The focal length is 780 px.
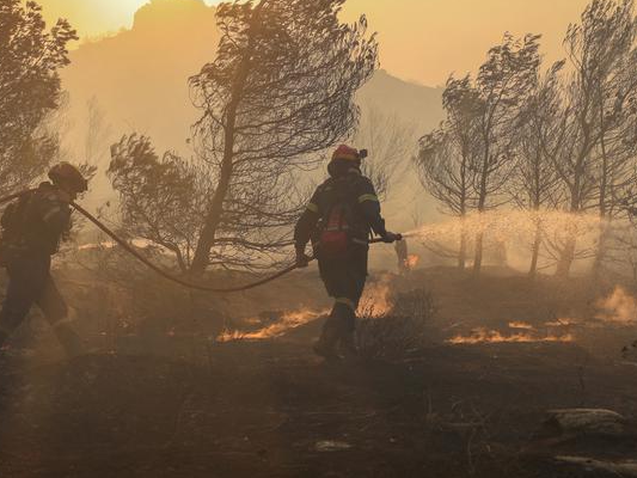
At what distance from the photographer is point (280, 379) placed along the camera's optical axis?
7800mm

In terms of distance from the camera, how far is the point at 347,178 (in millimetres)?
8875

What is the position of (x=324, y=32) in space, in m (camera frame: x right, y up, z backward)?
(0.11, 3.78, -14.08)

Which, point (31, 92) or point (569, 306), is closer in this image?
point (31, 92)

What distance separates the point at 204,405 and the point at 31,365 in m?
2.78

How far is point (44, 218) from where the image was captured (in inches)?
325

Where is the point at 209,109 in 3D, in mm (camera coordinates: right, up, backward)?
(-2033, 2433, -14472)

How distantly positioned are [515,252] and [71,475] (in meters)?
58.3

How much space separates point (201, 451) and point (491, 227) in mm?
26601

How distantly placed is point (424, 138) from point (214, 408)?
23132 mm

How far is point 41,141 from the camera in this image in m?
17.1

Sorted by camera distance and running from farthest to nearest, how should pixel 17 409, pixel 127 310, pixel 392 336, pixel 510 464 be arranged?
pixel 127 310, pixel 392 336, pixel 17 409, pixel 510 464

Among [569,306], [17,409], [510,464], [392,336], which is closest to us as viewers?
[510,464]

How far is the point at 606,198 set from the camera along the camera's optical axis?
2739cm

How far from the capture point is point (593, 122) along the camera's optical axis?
2739 cm

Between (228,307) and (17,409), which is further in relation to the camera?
(228,307)

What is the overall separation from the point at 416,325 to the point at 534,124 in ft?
58.0

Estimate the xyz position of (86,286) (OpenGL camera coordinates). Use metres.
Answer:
(-5.13, -1.04, -17.32)

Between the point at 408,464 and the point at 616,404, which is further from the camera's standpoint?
the point at 616,404

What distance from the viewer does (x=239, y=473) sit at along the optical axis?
16.4ft

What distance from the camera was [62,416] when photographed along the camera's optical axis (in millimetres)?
6584

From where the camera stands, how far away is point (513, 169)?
28.6m

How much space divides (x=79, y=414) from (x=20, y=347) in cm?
496
